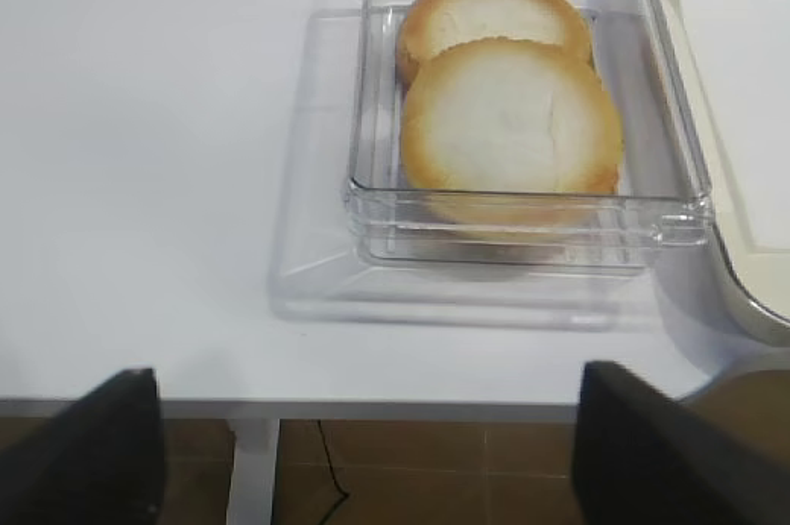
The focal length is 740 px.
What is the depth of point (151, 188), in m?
0.347
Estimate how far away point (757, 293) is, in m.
0.281
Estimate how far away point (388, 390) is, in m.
0.286
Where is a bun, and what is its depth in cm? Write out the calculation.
Location: (447, 17)
Edges: (398, 39), (579, 15)
Span in the image = sqrt((579 - 398)^2 + (39 - 15)^2) = 183 px
Physical span ≈ 9.3 cm
Distance = focal length * physical span / span in the image = 740 * 9.3 / 183 = 37.6 cm
